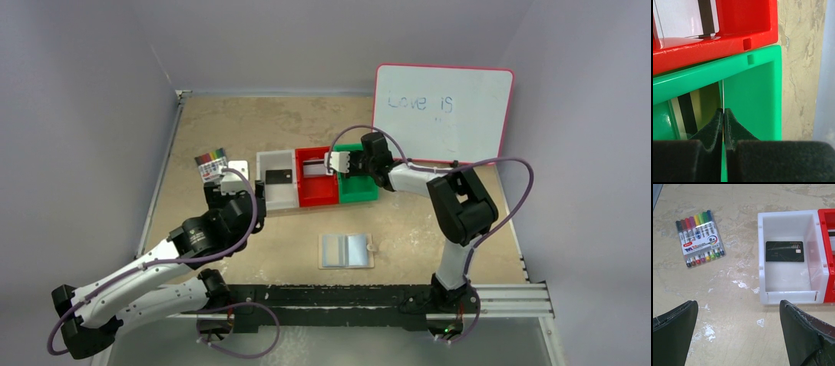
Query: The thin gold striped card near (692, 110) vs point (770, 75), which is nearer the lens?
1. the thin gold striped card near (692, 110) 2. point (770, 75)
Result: 2.
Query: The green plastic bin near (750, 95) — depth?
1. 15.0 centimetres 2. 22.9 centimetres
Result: 1.
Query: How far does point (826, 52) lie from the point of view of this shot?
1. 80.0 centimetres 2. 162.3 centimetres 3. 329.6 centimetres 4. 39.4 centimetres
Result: 4.
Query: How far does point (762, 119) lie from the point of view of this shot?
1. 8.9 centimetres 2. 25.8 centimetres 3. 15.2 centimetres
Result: 3.
